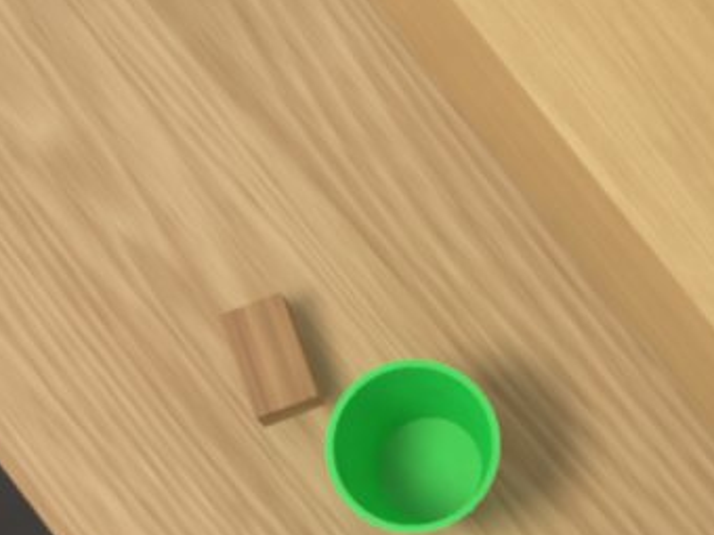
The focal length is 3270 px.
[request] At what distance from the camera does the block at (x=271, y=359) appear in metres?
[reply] Around 1.4 meters.
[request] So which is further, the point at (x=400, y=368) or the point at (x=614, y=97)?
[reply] The point at (x=400, y=368).
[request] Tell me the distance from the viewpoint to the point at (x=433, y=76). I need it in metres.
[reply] Around 1.4 meters.
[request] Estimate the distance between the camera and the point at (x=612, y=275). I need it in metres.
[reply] Around 1.3 meters.
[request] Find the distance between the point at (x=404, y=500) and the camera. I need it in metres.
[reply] Around 1.4 meters.
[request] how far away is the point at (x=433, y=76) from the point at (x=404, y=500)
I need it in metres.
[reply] Around 0.2 meters.
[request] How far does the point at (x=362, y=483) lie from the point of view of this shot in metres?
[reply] Around 1.4 meters.
